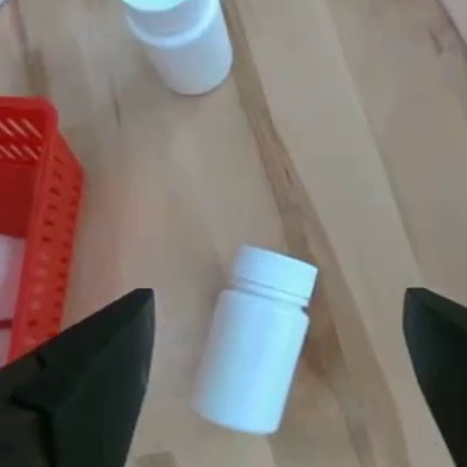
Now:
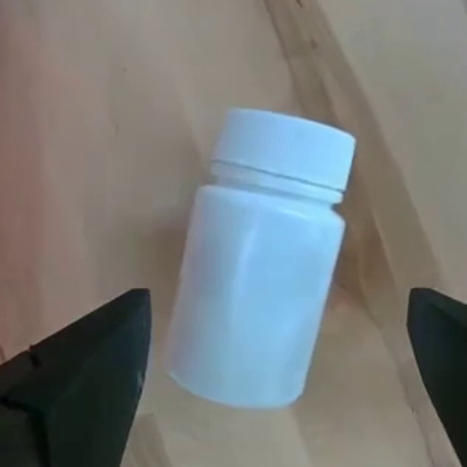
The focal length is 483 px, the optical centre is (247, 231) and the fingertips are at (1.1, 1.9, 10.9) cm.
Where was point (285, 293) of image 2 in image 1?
[268, 358]
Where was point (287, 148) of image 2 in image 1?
[274, 271]
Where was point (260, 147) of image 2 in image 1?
[259, 269]
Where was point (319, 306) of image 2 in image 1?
[290, 370]
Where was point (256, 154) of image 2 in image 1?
[256, 274]
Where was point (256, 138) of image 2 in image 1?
[257, 264]
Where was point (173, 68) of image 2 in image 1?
[208, 215]
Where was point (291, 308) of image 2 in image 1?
[271, 365]
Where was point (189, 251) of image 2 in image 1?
[212, 330]
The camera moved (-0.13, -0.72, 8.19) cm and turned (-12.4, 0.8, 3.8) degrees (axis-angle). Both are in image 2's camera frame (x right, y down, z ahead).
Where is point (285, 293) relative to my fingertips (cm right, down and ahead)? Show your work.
Match in image 1: (268, 358)
Lens distortion: small
Without the rotation = (268, 358) rotated by (12.4, -0.8, -3.8) degrees = (265, 249)
Shift in y = 249 − 293 = -44 px
Pixels from centre = 249 − 231 = 18 px
Depth = (focal length × move down − pixels from centre × move ahead) / shift = (483 × (-0.72) − 18 × 8.19) / (-44) = (-347.76 − 147.42) / (-44) = -495.18 / (-44) = 11.3 cm
Right of the camera = (x − centre x) × depth / focal length = (285 − 247) × 11.3 / 483 = 0.9 cm
Down from the camera = (y − centre y) × depth / focal length = (293 − 231) × 11.3 / 483 = 1.5 cm
Offset = (right, down, depth) − fingertips = (0.9, 1.5, 11.3) − (1.1, 1.9, 10.9) = (-0.2, -0.4, 0.4) cm
Would closing now pinch that exact spot? yes
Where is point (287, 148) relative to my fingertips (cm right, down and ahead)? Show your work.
Match in image 1: (274, 271)
Lens distortion: small
Without the rotation = (274, 271) rotated by (12.4, -0.8, -3.8) degrees = (266, 164)
Shift in x = 266 − 287 = -21 px
Pixels from centre = 266 − 247 = 19 px
Depth = (focal length × move right − pixels from centre × move ahead) / shift = (483 × (-0.13) − 19 × 8.19) / (-21) = (-62.79 − 155.61) / (-21) = -218.4 / (-21) = 10.4 cm
Right of the camera = (x − centre x) × depth / focal length = (287 − 247) × 10.4 / 483 = 0.9 cm
Down from the camera = (y − centre y) × depth / focal length = (148 − 231) × 10.4 / 483 = -1.8 cm
Offset = (right, down, depth) − fingertips = (0.9, -1.8, 10.4) − (1.1, 1.9, 10.9) = (-0.2, -3.7, -0.5) cm
Would closing now pinch that exact spot? no
